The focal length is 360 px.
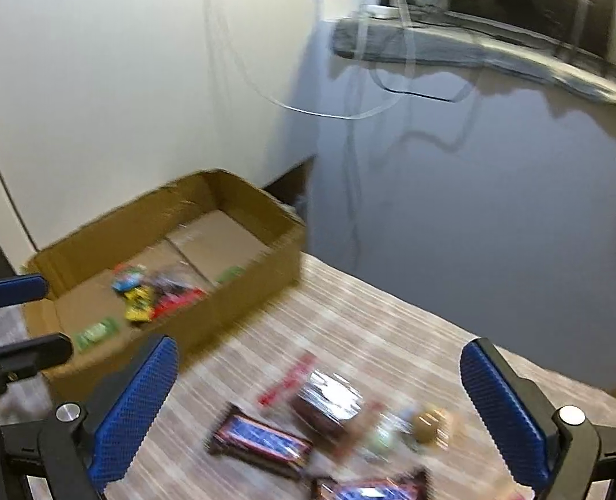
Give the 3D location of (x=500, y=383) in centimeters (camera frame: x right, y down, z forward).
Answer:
(5.2, 3.7, 8.2)

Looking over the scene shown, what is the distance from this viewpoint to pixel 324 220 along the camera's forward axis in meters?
0.936

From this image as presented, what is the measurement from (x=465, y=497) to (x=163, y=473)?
0.219 m

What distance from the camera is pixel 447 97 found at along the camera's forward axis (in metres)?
0.563

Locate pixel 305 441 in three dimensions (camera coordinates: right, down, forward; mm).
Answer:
(-2, 132, 219)

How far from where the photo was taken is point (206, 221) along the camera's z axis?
0.416m

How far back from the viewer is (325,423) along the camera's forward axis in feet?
0.729

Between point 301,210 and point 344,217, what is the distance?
0.387 ft

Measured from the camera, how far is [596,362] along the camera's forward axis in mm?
614

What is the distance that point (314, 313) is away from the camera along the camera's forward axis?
32.4 cm

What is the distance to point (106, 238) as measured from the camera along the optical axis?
347 millimetres

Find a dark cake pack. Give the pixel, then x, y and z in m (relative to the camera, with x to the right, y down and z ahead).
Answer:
(328, 403), at (0.014, 0.107, 0.230)

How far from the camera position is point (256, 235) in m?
0.394

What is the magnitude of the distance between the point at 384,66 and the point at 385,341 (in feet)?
1.737

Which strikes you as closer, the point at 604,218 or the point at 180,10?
the point at 180,10

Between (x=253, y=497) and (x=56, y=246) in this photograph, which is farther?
(x=56, y=246)

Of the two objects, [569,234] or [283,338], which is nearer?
[283,338]

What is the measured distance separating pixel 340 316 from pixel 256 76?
0.458m
